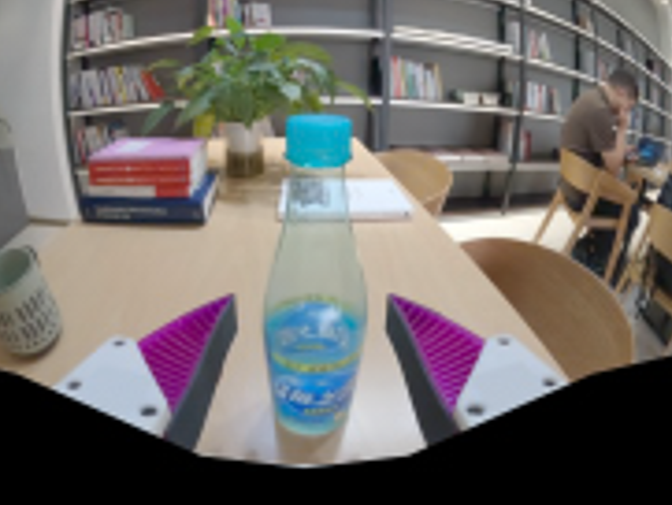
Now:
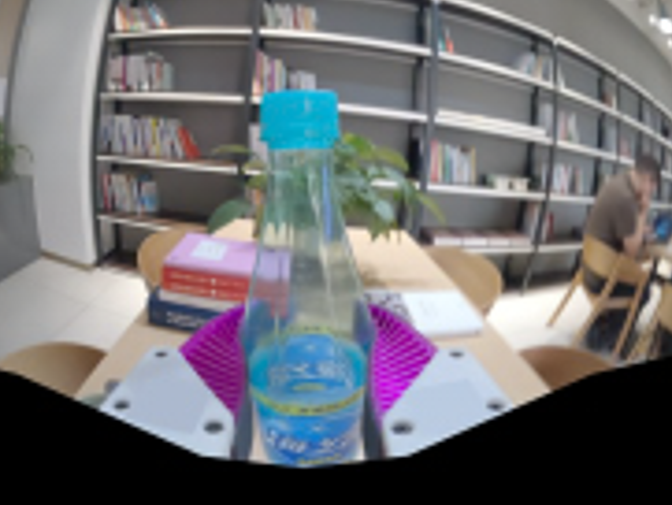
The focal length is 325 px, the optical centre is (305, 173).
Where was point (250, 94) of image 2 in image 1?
[206, 29]
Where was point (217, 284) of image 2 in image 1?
[132, 170]
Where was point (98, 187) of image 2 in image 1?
[73, 143]
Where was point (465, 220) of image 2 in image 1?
[437, 138]
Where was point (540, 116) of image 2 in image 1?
[508, 35]
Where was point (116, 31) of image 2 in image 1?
out of view
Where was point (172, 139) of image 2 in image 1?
[136, 83]
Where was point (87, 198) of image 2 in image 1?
[64, 156]
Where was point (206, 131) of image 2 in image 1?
[167, 71]
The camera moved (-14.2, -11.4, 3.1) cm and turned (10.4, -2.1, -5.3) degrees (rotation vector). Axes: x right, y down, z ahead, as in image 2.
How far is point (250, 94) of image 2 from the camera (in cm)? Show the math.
In image 1: (206, 29)
Lens distortion: too large to triangulate
Depth: about 182.9 cm
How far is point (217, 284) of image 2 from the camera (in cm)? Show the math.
In image 1: (132, 170)
Lens distortion: too large to triangulate
Depth: about 47.7 cm
